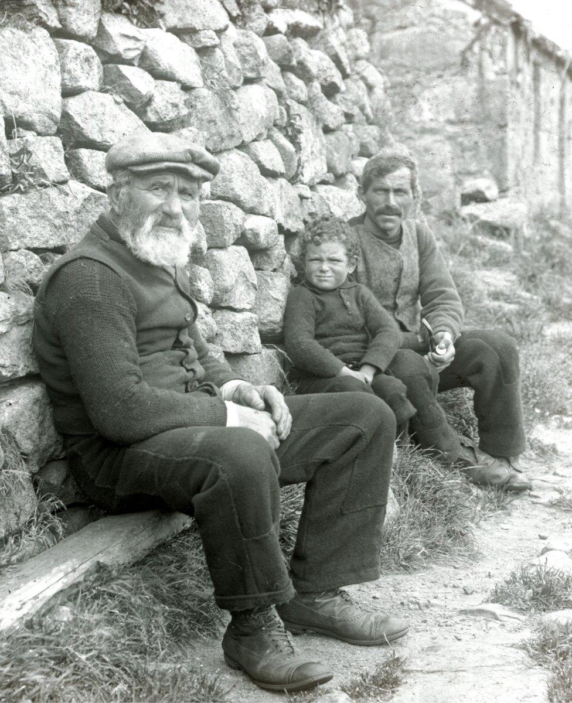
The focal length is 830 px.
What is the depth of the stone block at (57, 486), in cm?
318.2
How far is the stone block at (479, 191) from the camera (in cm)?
835.9
